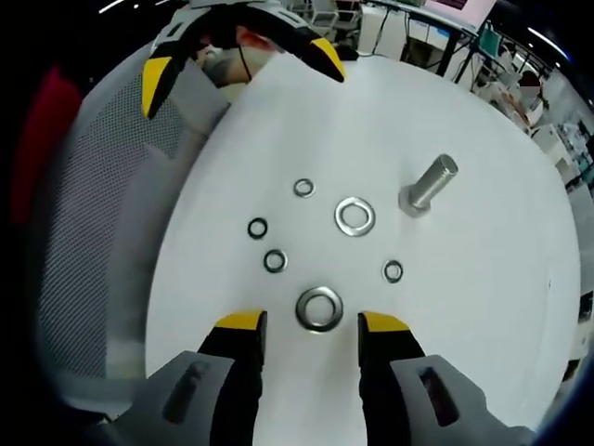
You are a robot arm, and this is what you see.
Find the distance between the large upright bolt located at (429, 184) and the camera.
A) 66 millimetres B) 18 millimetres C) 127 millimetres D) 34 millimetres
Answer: C) 127 millimetres
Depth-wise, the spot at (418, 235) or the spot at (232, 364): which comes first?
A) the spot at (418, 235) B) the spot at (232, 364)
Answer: B) the spot at (232, 364)
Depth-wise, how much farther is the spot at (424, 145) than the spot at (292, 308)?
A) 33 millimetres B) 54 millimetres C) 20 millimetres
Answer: B) 54 millimetres
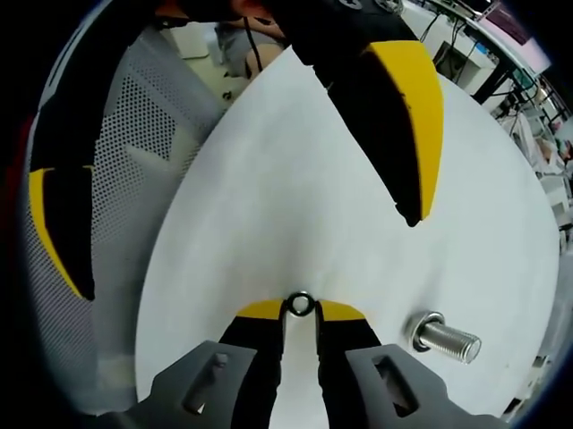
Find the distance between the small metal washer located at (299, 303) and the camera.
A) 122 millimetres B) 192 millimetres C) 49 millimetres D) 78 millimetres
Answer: A) 122 millimetres
